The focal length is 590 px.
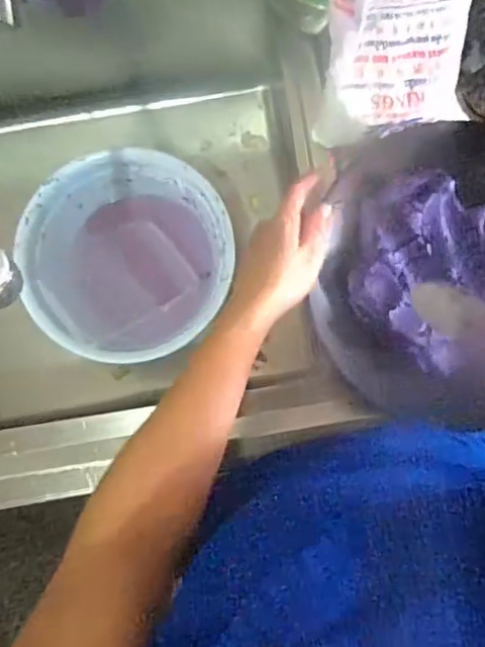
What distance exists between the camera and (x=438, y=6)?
436 millimetres

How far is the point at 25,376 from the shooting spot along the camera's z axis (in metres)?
0.884

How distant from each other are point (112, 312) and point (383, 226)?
0.356m

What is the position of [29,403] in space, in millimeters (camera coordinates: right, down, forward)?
(-308, 116, 886)

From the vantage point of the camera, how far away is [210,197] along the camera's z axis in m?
0.701

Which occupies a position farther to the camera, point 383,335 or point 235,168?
point 235,168

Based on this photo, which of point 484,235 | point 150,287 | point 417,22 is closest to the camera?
point 417,22

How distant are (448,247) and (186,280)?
1.141 feet

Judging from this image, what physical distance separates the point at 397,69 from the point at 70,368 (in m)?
0.674

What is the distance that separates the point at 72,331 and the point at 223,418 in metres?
0.341

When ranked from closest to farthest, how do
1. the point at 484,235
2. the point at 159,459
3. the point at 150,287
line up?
the point at 159,459
the point at 484,235
the point at 150,287

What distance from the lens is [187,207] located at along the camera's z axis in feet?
2.488

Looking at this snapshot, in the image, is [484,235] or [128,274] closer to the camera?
[484,235]

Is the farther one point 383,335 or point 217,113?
point 217,113

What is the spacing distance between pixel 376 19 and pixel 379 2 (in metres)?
0.012

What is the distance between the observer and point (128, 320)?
0.724 meters

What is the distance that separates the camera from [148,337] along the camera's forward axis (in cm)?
72.2

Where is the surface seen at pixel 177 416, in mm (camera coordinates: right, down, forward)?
(-42, 61, 392)

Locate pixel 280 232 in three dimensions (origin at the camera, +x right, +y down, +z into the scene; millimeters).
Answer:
(31, -75, 474)

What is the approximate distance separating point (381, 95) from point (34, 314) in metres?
0.450

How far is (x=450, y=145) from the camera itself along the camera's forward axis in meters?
0.551

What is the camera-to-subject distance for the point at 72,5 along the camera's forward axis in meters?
0.570

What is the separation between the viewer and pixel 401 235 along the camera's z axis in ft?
1.689
